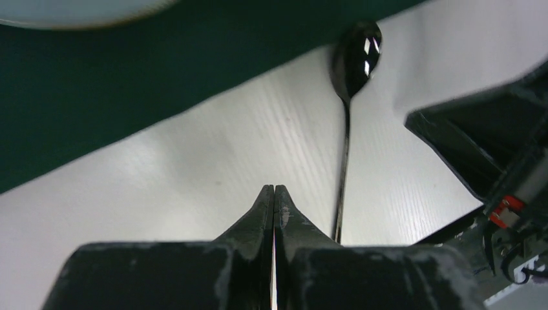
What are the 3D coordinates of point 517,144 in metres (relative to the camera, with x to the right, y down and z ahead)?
(0.123, -0.006, 0.142)

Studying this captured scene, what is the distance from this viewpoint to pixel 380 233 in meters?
0.26

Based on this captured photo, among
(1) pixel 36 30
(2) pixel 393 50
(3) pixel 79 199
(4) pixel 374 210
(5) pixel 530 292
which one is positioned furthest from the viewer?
(5) pixel 530 292

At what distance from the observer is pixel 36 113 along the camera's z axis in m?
0.16

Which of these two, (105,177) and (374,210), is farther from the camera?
(374,210)

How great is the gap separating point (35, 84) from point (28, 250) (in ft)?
0.37

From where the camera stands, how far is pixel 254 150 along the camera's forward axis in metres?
0.21

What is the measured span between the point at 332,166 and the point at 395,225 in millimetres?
97

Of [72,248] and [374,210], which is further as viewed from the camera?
[374,210]

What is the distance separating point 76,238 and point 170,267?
0.21 meters

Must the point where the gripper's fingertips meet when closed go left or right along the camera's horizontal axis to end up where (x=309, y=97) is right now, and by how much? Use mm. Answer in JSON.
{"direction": "right", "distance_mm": 25}

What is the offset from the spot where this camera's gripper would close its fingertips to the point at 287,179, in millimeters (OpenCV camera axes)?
(9, 0, 73)

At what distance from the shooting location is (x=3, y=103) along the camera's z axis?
154mm

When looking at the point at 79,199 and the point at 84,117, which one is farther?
the point at 79,199

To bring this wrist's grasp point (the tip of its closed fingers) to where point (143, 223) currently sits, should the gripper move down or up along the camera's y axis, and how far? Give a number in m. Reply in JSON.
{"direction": "down", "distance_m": 0.030}

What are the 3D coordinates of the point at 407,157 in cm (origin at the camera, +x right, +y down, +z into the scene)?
(11.4, 0.1, 24.7)

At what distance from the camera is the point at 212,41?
17.1 cm

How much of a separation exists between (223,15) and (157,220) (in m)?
0.15

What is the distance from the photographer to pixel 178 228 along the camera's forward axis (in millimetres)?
210

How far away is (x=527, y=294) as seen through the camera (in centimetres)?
34.9

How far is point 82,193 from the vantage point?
0.608ft

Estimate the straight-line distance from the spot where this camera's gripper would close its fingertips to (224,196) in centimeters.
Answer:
7.5

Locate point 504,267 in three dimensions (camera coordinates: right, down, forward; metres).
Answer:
(0.259, 0.128, 0.316)

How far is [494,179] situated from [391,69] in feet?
0.35

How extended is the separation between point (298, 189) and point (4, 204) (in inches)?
7.76

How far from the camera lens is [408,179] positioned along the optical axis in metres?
0.25

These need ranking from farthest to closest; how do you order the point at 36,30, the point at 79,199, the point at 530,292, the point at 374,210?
the point at 530,292
the point at 374,210
the point at 79,199
the point at 36,30
